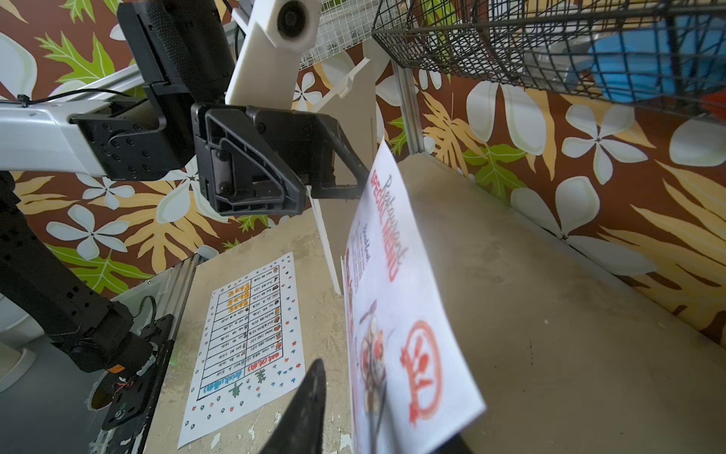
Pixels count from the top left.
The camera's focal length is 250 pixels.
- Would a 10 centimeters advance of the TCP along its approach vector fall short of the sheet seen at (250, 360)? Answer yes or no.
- yes
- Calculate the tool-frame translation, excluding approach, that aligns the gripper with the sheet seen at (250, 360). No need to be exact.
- The sideways and vertical offset from the gripper's axis to the sheet seen at (250, 360) is 19 centimeters to the left and 30 centimeters down.
